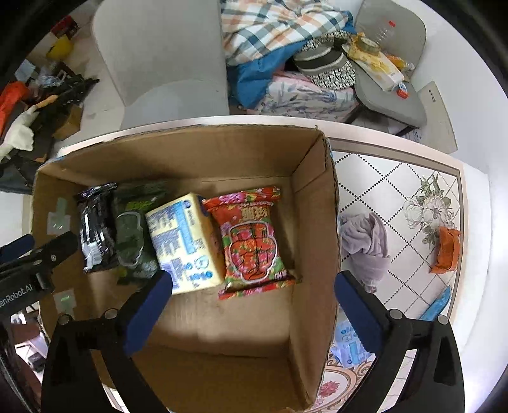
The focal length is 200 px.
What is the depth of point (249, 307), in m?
0.22
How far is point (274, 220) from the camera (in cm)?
22.6
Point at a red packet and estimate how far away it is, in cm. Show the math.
Position in the image: (254, 267)
Opposite edges: (240, 191), (258, 292)
Size in pixels = sqrt((258 - 240)^2 + (292 - 191)^2) = 103 px
Actual size ≈ 10.4 cm
Distance = focal length * actual size / size in pixels = 200 * 10.4 / 103 = 20.2 cm
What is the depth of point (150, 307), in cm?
7.7
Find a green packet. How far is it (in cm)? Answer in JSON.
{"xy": [133, 199], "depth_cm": 19.3}
